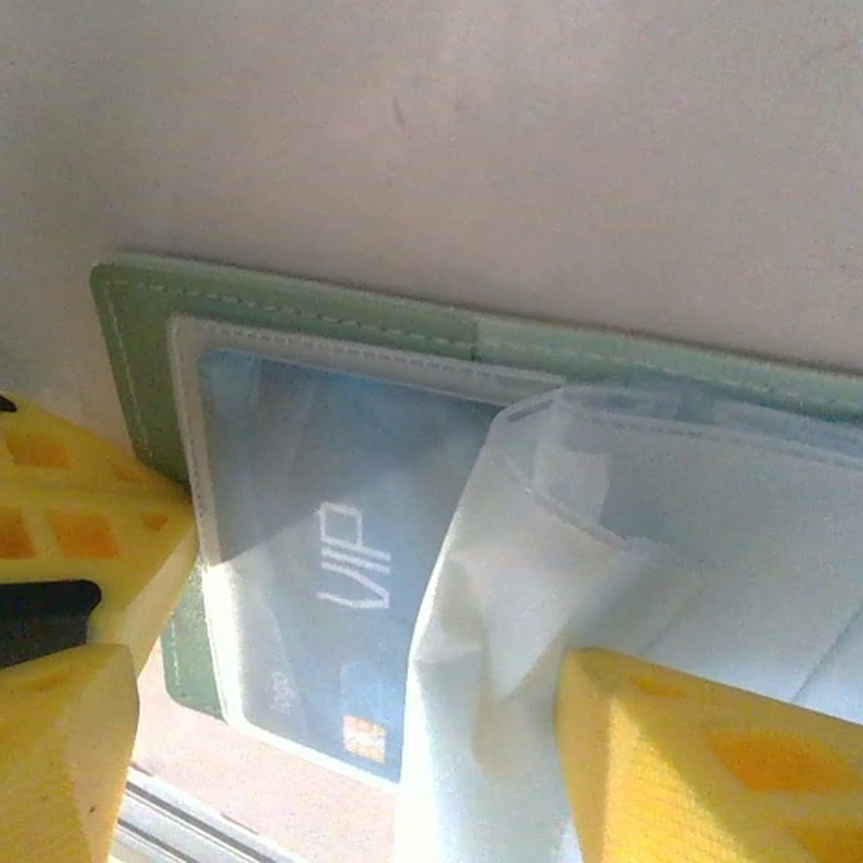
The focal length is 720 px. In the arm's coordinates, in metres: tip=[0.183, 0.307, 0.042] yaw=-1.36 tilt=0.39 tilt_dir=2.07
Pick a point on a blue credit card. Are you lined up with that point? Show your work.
Blue credit card: at (336, 573)
Going straight down, the gripper lands at: (400, 566)
Gap right in the image ≈ -0.010 m
Gap up in the image ≈ -0.005 m
Image right, in the arm's axes = (cos(yaw), sin(yaw)) = (cos(-1.36), sin(-1.36)) = (0.209, -0.978)
Image up, in the arm's axes = (-sin(yaw), cos(yaw)) = (0.978, 0.209)
Move = gap right × image right + gap up × image up = -0.010 × (0.209, -0.978) + (-0.005) × (0.978, 0.209) = (-0.007, 0.009) m
New position = tip + move = (0.183, 0.307) + (-0.007, 0.009) = (0.176, 0.316) m
Length of the move = √((-0.007)² + 0.009²) = 0.011 m
Lined up (within 0.02 m)? 0.011 < 0.02, so yes
